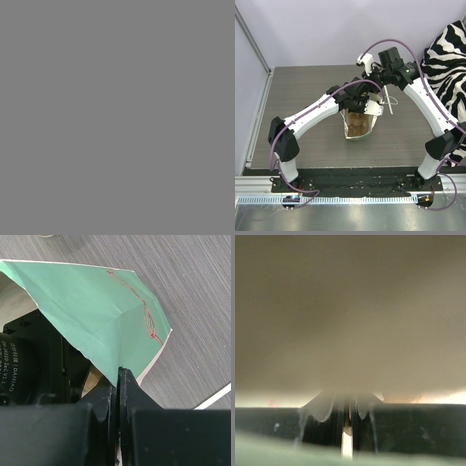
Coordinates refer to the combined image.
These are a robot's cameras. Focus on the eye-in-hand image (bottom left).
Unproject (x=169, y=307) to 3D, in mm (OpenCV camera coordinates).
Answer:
(101, -80, 419)

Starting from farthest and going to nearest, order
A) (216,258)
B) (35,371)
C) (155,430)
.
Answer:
(216,258) → (35,371) → (155,430)

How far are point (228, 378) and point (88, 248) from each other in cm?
36.0

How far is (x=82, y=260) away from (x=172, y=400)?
314 millimetres

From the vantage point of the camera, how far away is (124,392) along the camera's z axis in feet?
0.327

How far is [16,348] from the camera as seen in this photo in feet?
0.464

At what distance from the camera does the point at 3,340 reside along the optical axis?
13.8 cm

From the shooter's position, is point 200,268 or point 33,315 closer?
point 33,315

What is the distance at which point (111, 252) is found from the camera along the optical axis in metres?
0.418

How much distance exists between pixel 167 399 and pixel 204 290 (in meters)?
0.217

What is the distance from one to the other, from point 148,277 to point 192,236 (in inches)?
4.39

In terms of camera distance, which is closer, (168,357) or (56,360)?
(56,360)

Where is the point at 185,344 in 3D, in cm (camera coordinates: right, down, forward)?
(13.2, -1.1, 42.1)

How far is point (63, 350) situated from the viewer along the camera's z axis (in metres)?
0.159

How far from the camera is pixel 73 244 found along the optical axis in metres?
0.420

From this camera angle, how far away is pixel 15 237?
16.66 inches

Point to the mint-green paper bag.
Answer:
[94,307]

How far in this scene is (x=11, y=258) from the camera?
16.77 inches
